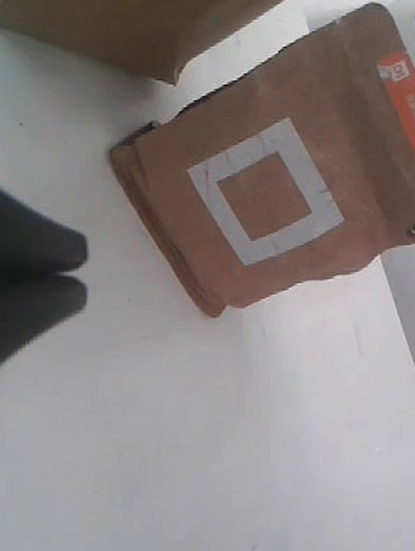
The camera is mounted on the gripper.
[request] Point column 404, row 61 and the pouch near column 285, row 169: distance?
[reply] 82 millimeters
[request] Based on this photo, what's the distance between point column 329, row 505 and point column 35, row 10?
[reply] 393 millimeters
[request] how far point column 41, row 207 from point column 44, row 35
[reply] 104 millimeters
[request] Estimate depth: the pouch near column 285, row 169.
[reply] 383 millimeters
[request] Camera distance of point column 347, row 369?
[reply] 615 millimeters
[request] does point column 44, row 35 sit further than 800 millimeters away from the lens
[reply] no
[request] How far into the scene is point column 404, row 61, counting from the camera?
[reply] 347 millimeters
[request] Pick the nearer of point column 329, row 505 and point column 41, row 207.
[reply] point column 41, row 207
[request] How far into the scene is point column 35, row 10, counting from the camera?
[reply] 374 millimeters
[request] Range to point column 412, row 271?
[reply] 830 millimeters
